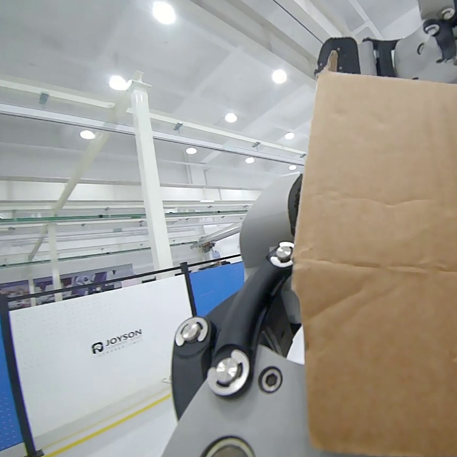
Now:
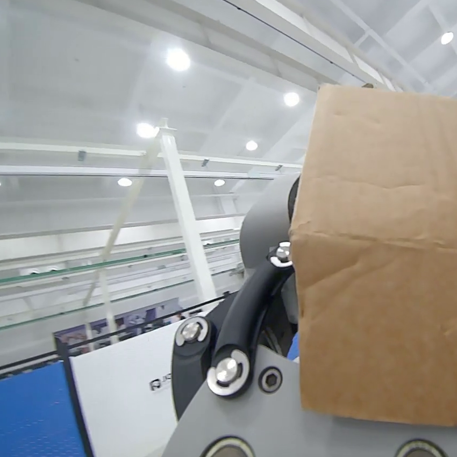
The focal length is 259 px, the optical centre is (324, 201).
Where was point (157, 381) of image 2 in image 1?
[100, 345]
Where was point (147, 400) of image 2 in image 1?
[87, 363]
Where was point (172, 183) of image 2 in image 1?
[139, 143]
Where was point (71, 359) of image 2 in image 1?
[10, 313]
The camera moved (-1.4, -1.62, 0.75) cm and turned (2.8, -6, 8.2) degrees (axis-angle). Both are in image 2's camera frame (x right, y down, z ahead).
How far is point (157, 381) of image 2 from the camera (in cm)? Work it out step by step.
Match in image 1: (100, 345)
Lens distortion: too large to triangulate
Estimated depth ≈ 212.9 cm
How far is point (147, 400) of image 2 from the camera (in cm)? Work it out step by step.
Match in image 1: (87, 363)
Lens distortion: too large to triangulate
Estimated depth ≈ 201.9 cm
